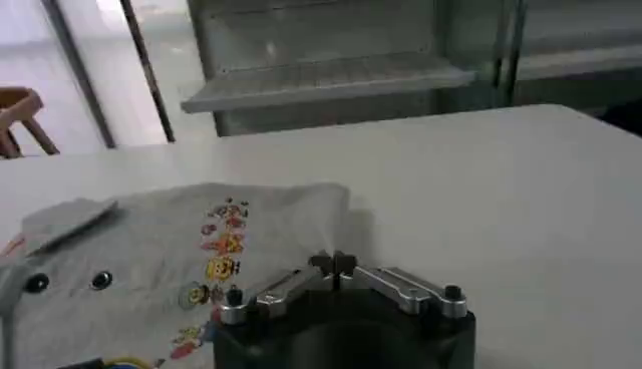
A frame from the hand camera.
- Is the point at column 493, row 241 nearer than 100 millimetres to the camera or not?
- no
- What's the distance from my viewpoint to the point at column 238, row 69? Use mm.
- Around 1346 millimetres.
- At what distance from the camera does the point at column 182, row 73 appear? Use mm.
- Its depth is about 1390 millimetres.
- How far is the point at column 172, row 293 from me, looking through this camera? Use mm.
- 214 millimetres.
- Has the point at column 445, row 73 got more than 500 millimetres of space between it and the camera?
- yes
- Which has more distance from the camera: the point at column 80, row 353 or the point at column 614, row 97?
- It would be the point at column 614, row 97.
- Measure how far the point at column 238, row 69 and the point at column 493, row 241 are from each other. Use mm.
- I get 1306 millimetres.
